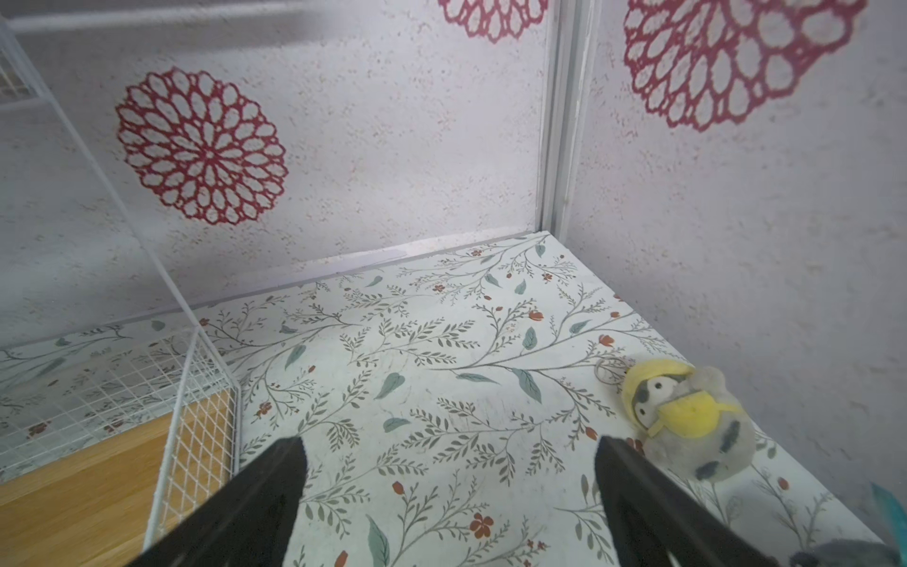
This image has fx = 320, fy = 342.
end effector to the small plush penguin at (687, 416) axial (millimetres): 83
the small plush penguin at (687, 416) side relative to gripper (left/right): right
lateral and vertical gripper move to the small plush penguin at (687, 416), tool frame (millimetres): 151 to the right / 77 down
